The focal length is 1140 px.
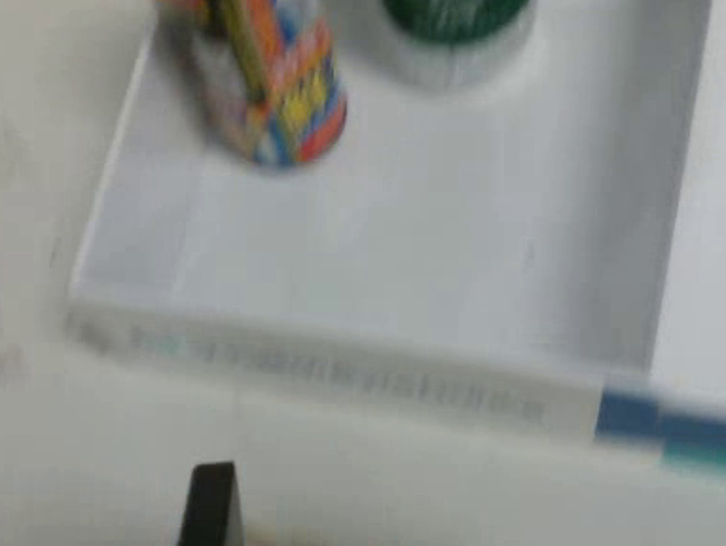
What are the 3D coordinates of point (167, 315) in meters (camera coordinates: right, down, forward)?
(-0.065, 0.014, 0.378)

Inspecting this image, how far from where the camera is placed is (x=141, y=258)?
1.406 ft

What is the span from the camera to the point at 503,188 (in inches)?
18.14

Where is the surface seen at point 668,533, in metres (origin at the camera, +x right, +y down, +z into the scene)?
(0.107, 0.092, 0.407)

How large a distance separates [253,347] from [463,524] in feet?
0.337

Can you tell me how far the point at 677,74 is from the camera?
46.6cm

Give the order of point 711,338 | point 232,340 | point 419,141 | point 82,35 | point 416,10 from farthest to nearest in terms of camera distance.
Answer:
1. point 82,35
2. point 419,141
3. point 416,10
4. point 232,340
5. point 711,338

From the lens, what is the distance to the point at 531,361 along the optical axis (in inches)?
13.83

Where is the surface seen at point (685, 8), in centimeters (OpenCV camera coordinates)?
(12.8, -10.5, 47.7)

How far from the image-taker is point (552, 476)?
419 mm

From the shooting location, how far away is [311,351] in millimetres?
383

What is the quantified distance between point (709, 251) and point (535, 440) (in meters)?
0.098

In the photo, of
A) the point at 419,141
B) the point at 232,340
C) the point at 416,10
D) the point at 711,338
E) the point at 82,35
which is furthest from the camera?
the point at 82,35

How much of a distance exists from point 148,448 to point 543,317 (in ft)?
0.528

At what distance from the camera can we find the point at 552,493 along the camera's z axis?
16.43 inches

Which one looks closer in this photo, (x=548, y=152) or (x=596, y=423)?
(x=596, y=423)

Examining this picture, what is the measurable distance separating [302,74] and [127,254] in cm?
9.2

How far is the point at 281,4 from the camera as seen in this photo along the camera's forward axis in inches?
15.38

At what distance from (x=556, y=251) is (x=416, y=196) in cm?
6.0

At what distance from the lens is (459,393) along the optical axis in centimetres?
38.8

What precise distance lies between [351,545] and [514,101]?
0.190 m

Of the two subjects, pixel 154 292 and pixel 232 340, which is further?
pixel 154 292

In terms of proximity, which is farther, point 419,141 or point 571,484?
point 419,141
